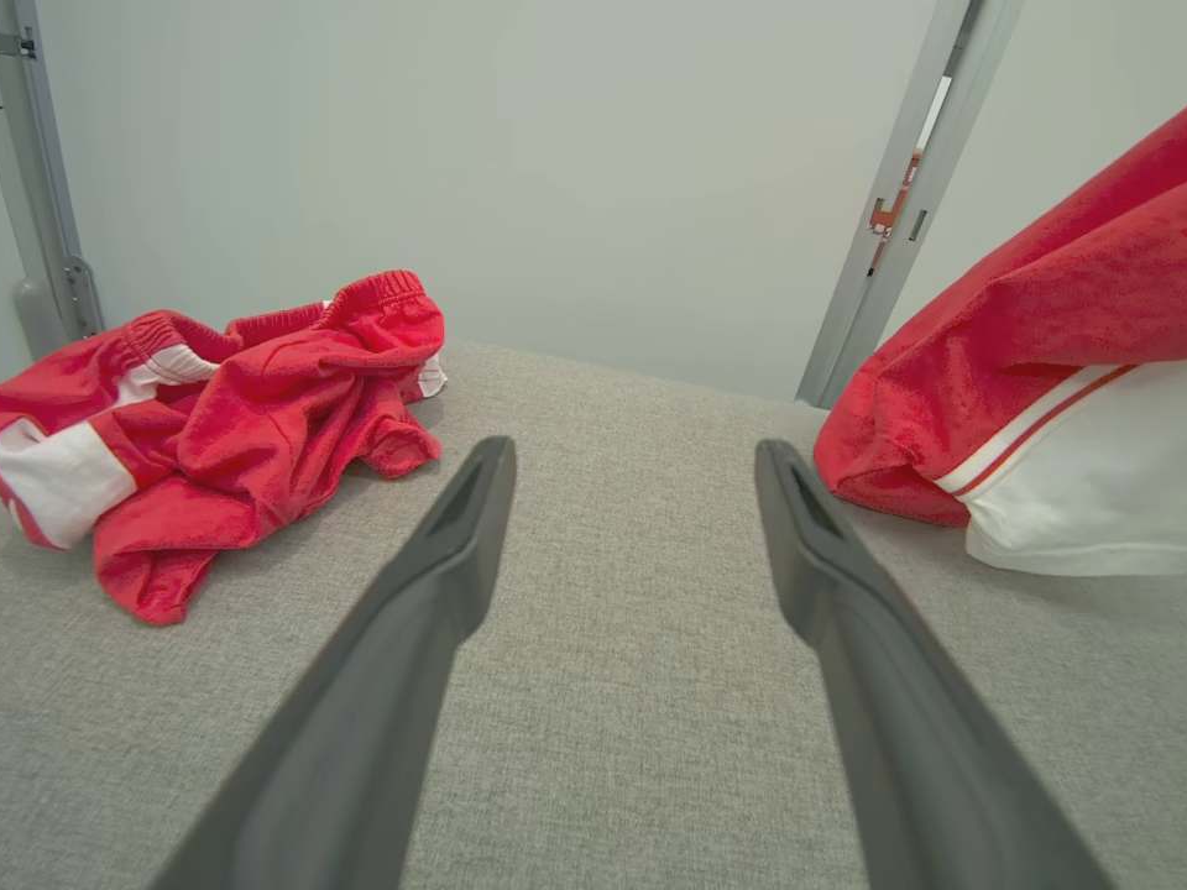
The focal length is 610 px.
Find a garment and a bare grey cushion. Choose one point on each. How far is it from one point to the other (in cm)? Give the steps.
Garment: at (178, 434), depth ≈ 24.6 cm
Bare grey cushion: at (41, 724), depth ≈ 18.1 cm
Difference in the image plane ≈ 9.1 cm
Depth difference = 24.6 - 18.1 = 6.5 cm
Straight-line distance = sqrt(difference in the image plane^2 + depth difference^2) = sqrt(9.1^2 + 6.5^2) = 11.2 cm
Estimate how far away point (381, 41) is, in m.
0.633
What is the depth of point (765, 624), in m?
0.261
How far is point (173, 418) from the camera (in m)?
0.243
